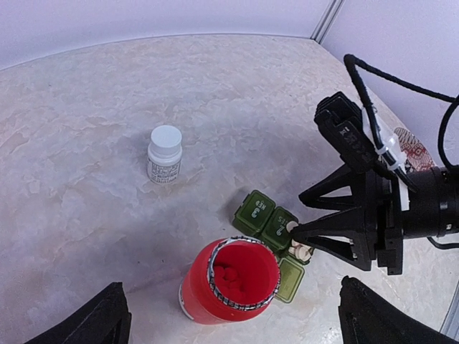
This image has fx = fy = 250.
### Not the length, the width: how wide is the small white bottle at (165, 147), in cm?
3.2 cm

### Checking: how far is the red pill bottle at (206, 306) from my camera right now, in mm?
About 126 mm.

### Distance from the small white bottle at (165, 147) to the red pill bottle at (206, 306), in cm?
Close to 13.9 cm.

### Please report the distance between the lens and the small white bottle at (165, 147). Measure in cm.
Depth: 21.6 cm.

